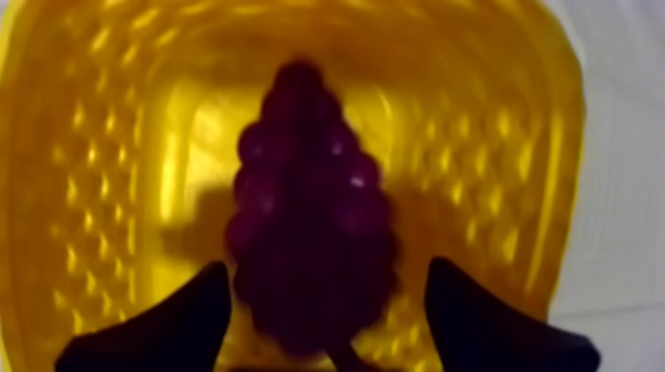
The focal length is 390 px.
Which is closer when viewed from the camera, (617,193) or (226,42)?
(226,42)

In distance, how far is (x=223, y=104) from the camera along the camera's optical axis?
0.18 meters

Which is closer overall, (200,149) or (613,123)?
(200,149)

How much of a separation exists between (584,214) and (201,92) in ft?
0.82

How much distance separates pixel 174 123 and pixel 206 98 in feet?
0.07

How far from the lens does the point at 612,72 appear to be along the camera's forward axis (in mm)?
220

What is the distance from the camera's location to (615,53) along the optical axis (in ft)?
0.72

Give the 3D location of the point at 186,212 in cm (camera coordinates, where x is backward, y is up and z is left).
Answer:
(-18.6, -1.3, 8.0)

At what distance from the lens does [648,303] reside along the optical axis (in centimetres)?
25.4

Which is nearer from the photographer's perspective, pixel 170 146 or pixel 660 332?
pixel 170 146

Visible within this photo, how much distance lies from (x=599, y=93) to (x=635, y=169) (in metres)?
0.07

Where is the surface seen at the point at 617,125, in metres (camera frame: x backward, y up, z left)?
(-0.225, 0.045, -0.200)

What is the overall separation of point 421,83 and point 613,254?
206 mm

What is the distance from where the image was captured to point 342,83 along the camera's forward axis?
17.7cm

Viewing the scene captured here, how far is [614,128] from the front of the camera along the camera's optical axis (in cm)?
22.4

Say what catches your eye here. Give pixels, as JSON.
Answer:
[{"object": "grapes", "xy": [312, 208]}, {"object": "basket", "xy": [88, 148]}]

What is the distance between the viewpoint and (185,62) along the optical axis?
16.8 centimetres

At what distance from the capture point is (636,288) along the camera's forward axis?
24.8 centimetres
